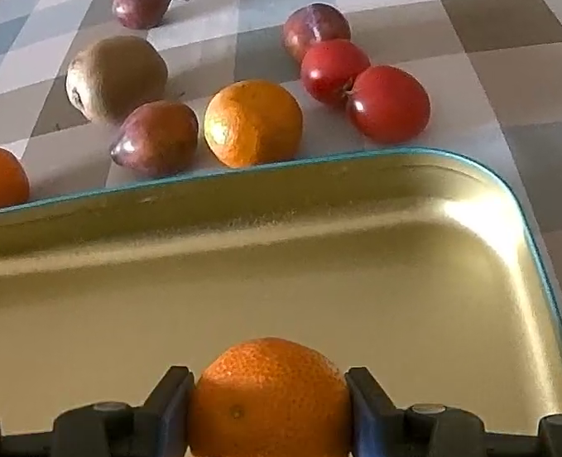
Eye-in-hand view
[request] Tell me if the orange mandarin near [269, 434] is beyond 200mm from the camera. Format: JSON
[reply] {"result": false}
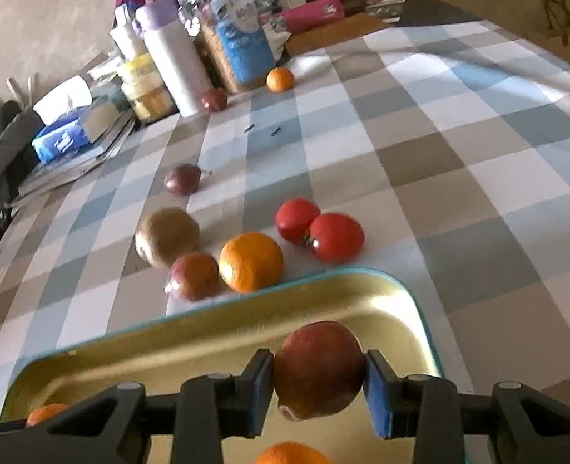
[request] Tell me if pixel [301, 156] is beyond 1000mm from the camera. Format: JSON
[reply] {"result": false}
